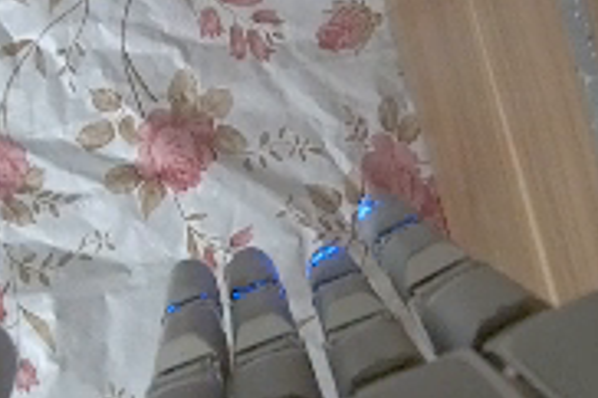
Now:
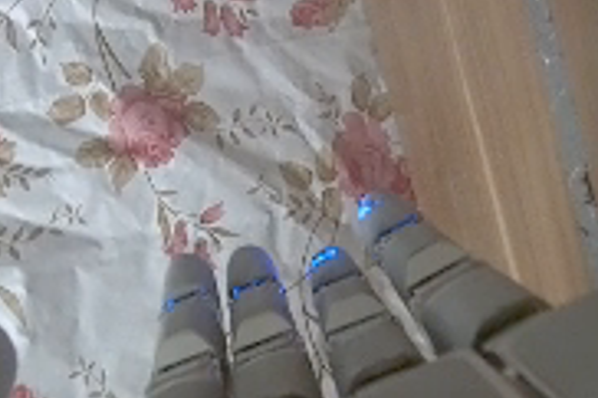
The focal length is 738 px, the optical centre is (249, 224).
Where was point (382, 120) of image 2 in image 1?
[411, 141]
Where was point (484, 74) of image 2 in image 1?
[520, 93]
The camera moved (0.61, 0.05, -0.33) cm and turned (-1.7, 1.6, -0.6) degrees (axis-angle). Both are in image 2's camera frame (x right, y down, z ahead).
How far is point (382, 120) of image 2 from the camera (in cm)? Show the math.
Match in image 1: (411, 141)
Lens distortion: small, but non-square pixels can throw off triangulation
Estimated depth ≈ 51.1 cm
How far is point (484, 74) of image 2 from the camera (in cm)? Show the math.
Match in image 1: (520, 93)
Lens distortion: small, but non-square pixels can throw off triangulation
Estimated depth ≈ 33.5 cm
